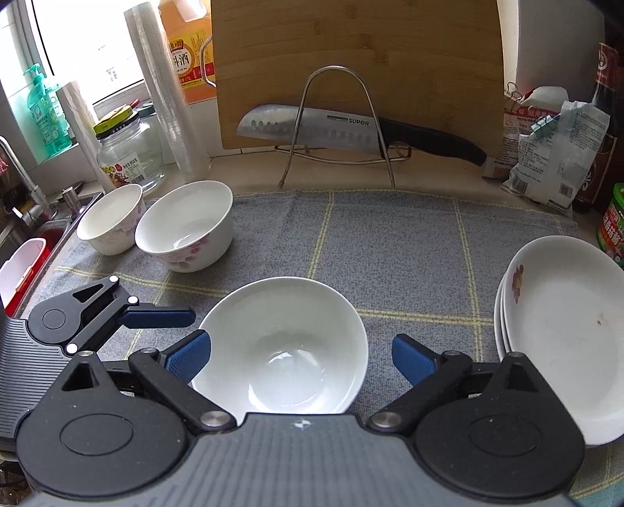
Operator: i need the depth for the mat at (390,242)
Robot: 10.7 inches.
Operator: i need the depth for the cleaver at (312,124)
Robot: 11.7 inches.
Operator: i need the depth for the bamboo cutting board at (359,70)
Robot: 10.2 inches.
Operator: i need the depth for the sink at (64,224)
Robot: 17.6 inches.
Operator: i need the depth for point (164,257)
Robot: 9.4 inches.
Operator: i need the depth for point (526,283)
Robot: 7.2 inches.
